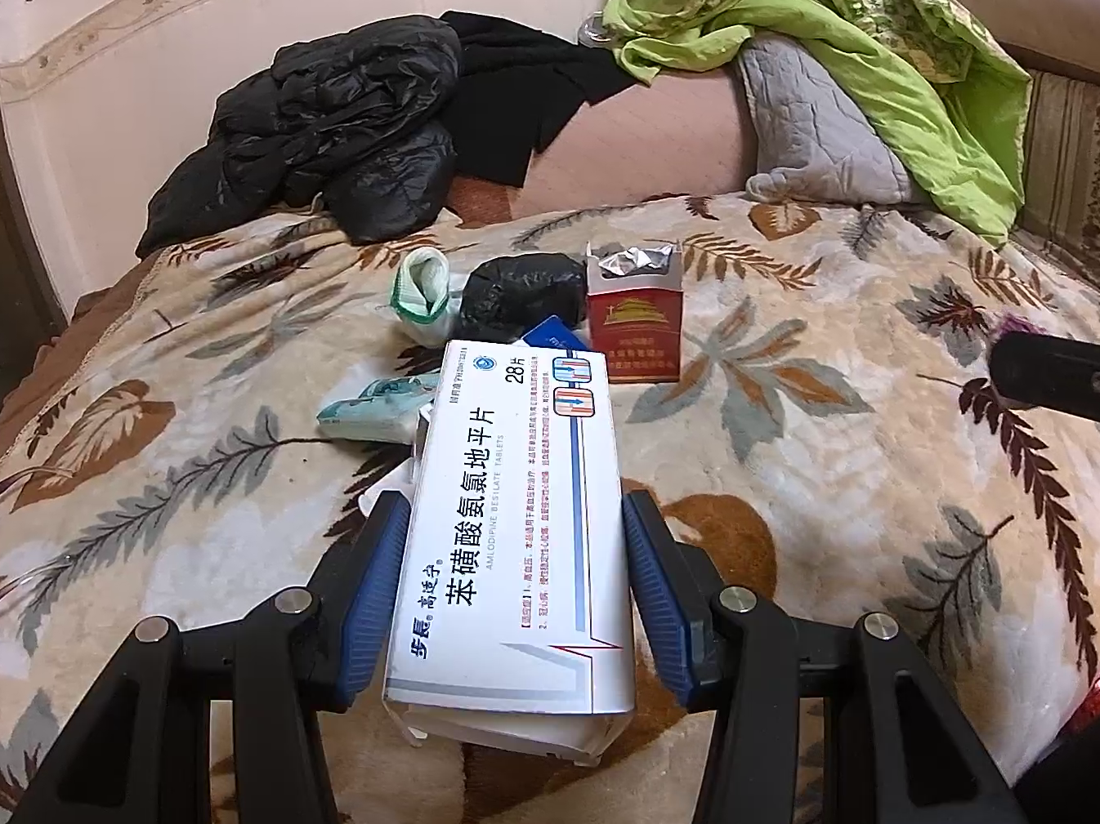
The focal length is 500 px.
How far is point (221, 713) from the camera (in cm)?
13.5
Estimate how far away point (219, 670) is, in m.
0.060
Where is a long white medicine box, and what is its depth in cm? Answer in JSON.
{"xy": [520, 532], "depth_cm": 11.1}
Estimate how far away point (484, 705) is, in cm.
8.1
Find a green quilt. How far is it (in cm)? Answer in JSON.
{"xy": [847, 17], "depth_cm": 55.3}
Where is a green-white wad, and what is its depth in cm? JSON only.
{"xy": [422, 291], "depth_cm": 30.2}
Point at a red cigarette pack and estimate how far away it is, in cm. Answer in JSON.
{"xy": [634, 327], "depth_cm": 28.4}
